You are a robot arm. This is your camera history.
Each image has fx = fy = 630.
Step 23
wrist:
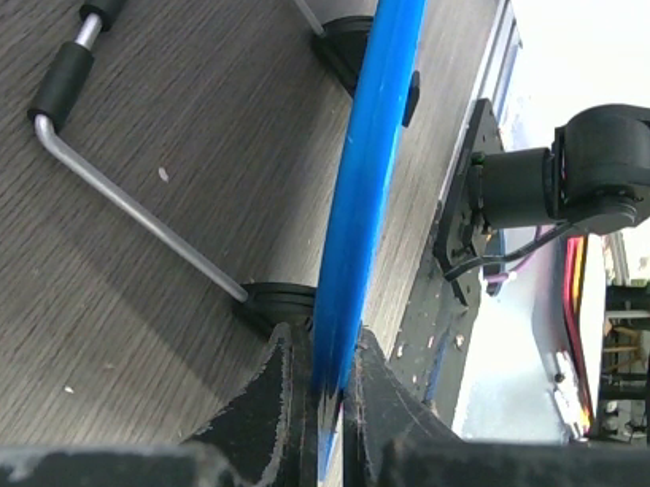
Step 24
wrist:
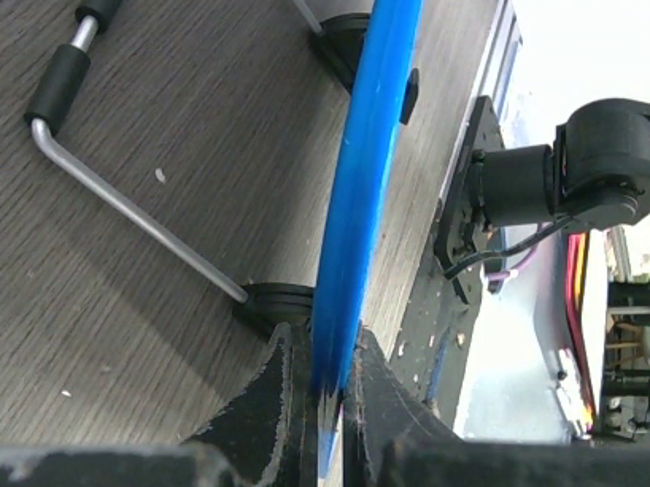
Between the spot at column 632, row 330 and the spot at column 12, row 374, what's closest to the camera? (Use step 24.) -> The spot at column 12, row 374.
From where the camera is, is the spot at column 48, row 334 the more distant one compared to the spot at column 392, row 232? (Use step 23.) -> No.
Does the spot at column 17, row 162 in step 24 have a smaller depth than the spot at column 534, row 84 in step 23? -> Yes.
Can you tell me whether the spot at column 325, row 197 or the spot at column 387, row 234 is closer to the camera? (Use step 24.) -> The spot at column 325, row 197.
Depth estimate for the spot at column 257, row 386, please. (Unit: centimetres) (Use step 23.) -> 10.3 centimeters.
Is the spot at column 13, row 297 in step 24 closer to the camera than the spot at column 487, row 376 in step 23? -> Yes.
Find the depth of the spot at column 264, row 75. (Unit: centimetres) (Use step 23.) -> 28.8 centimeters.
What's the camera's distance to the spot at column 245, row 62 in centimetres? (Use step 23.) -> 27.6 centimeters.
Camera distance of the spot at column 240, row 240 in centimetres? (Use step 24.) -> 26.3 centimeters.
